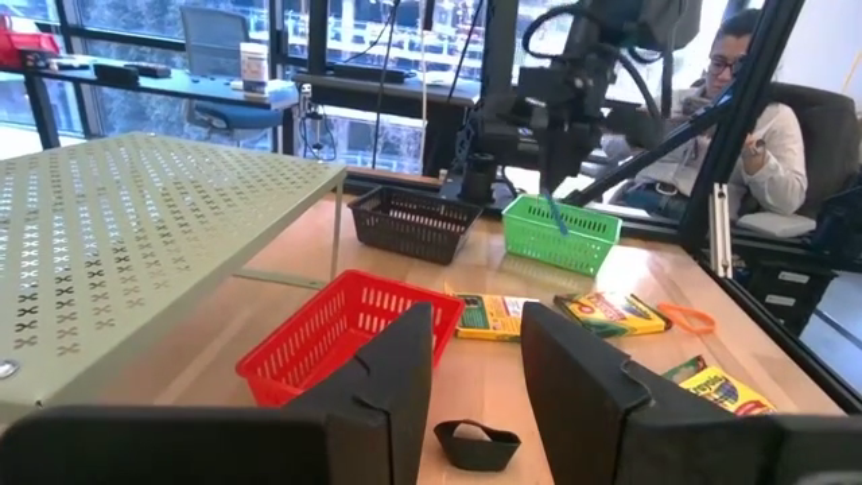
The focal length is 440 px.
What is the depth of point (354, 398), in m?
0.061
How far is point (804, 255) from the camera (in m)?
0.706
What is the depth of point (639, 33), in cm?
39.3
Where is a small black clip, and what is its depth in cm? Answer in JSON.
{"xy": [478, 442], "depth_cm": 28.5}
